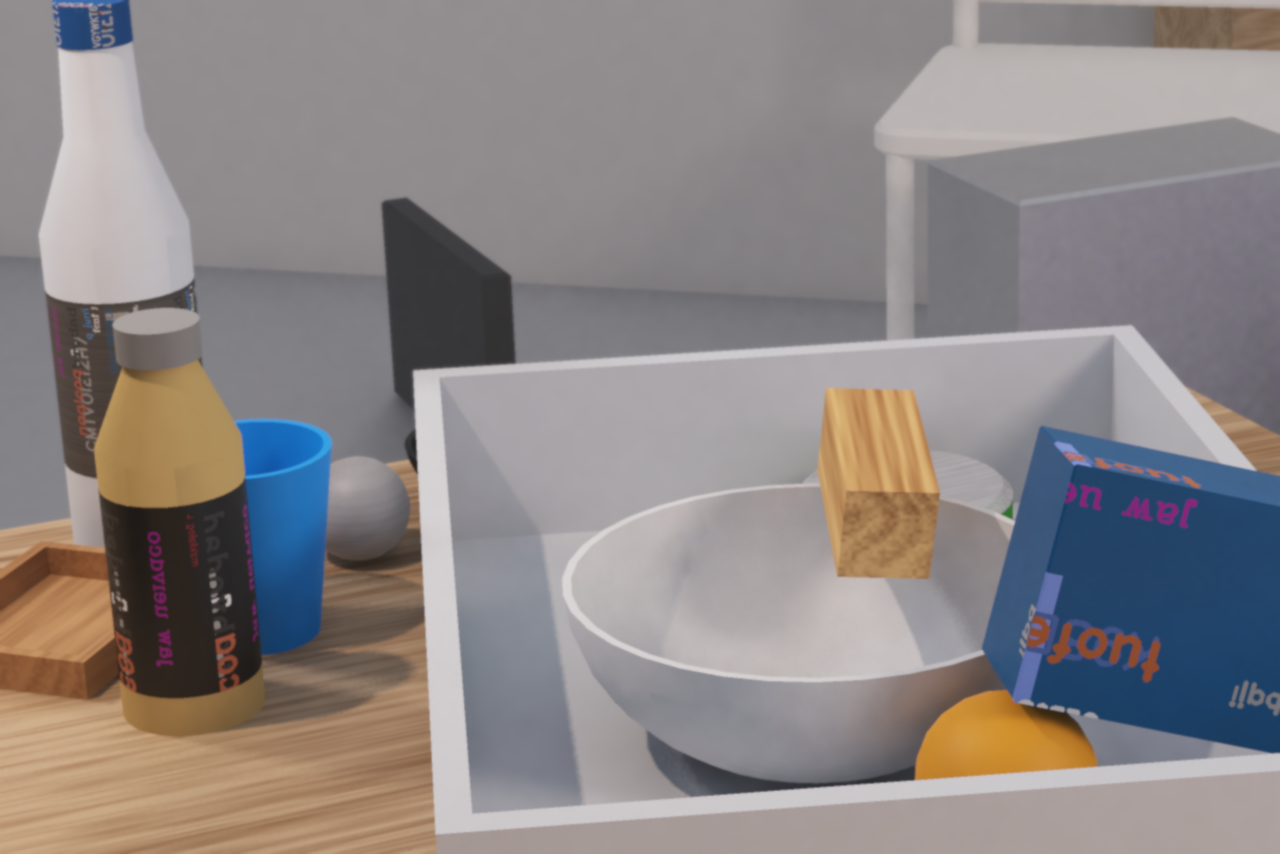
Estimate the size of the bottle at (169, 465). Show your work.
True size ≈ 15.3 cm
Opposite edges: (155, 309), (195, 734)
Apparent size = sqrt((195 - 155)^2 + (734 - 309)^2) = 427 px
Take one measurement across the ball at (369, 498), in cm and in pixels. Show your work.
True size ≈ 4.1 cm
Opposite edges: (366, 559), (372, 458)
Apparent size = sqrt((372 - 366)^2 + (559 - 458)^2) = 101 px
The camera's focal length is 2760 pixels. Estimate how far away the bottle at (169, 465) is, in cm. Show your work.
Depth = focal length * true size / apparent size = 2760 * 15.3 / 427 = 98.9 cm
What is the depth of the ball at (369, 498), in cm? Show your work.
Depth = focal length * true size / apparent size = 2760 * 4.1 / 101 = 112.0 cm
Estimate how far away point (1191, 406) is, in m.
1.057
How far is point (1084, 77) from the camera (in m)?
2.945
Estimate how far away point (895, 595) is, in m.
1.015
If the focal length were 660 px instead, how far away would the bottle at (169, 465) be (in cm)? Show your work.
Depth = focal length * true size / apparent size = 660 * 15.3 / 427 = 23.6 cm
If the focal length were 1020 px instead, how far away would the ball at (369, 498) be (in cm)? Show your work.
Depth = focal length * true size / apparent size = 1020 * 4.1 / 101 = 41.4 cm
